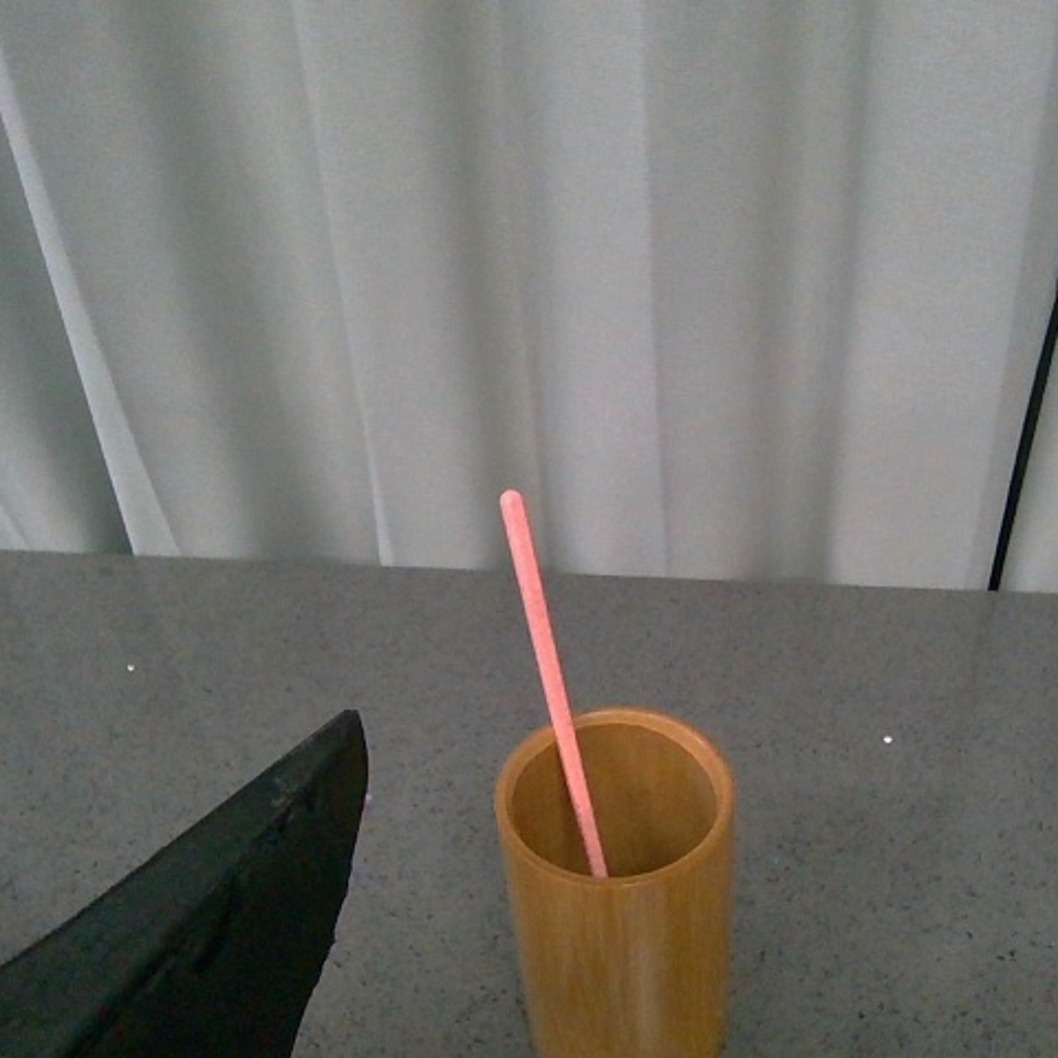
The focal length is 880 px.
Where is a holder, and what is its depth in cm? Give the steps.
Pixel: (613, 940)
Endpoints: (508, 882), (730, 882)
Size in the image = 730 - 508 = 222 px
Physical size ≈ 7.1 cm
Distance = focal length · physical size / size in the image = 880 · 7.1 / 222 = 28.1 cm
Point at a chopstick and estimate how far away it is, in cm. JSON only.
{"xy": [538, 638], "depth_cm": 30.7}
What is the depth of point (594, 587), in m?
0.631
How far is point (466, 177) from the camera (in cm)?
53.0
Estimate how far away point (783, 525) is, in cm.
64.5
